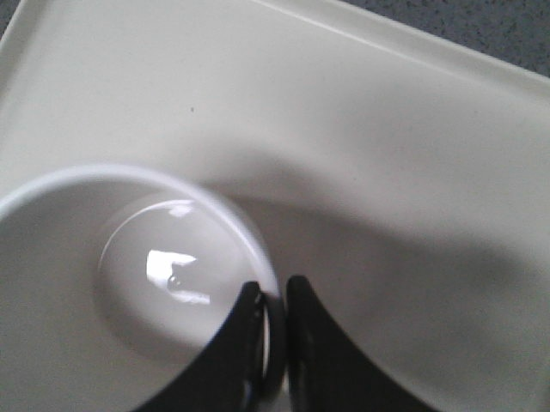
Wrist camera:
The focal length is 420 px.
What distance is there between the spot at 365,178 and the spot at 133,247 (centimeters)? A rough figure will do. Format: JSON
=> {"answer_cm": 11}
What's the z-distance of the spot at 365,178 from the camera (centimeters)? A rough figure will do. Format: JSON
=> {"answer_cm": 20}
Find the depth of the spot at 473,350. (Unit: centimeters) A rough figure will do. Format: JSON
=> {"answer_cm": 19}
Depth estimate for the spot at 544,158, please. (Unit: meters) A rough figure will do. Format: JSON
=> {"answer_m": 0.20}
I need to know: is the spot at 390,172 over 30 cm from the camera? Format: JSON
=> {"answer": false}
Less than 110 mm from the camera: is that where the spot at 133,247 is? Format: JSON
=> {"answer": false}
